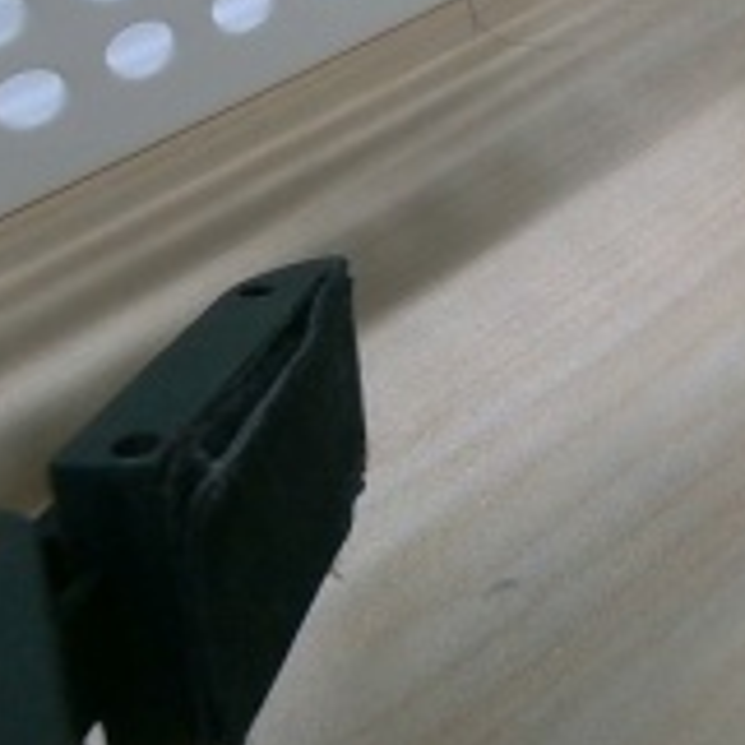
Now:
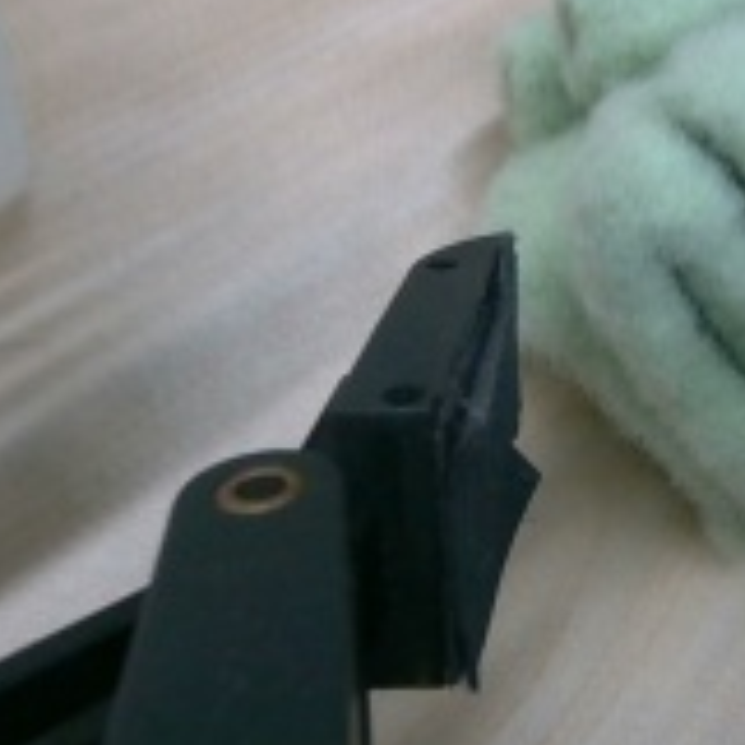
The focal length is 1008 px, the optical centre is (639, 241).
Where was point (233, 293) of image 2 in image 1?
[696, 17]
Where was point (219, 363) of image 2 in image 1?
[696, 59]
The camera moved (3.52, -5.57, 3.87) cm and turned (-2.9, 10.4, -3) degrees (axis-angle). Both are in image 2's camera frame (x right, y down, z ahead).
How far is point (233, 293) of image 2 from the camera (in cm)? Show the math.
Same point in image 1: (696, 17)
Lens distortion: small
Corrected for the turn = (696, 17) rotated by (2.9, -10.4, 3) degrees = (525, -40)
Disparity in y = -40 − 293 = -333 px
Pixels from centre = -40 − 241 = -281 px
Depth = (focal length × move down − pixels from centre × move ahead) ÷ disparity = (1008 × (-5.57) − (-281) × 3.87) ÷ (-333) = (-5614.56 − (-1087.47)) ÷ (-333) = -4527.09 ÷ (-333) = 13.6 cm
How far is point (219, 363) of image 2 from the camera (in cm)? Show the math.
Same point in image 1: (696, 59)
Lens distortion: small
Corrected for the turn = (696, 59) rotated by (2.9, -10.4, 3) degrees = (523, 3)
Disparity in y = 3 − 363 = -360 px
Pixels from centre = 3 − 241 = -238 px
Depth = (focal length × move down − pixels from centre × move ahead) ÷ disparity = (1008 × (-5.57) − (-238) × 3.87) ÷ (-360) = (-5614.56 − (-921.06)) ÷ (-360) = -4693.5 ÷ (-360) = 13.0 cm
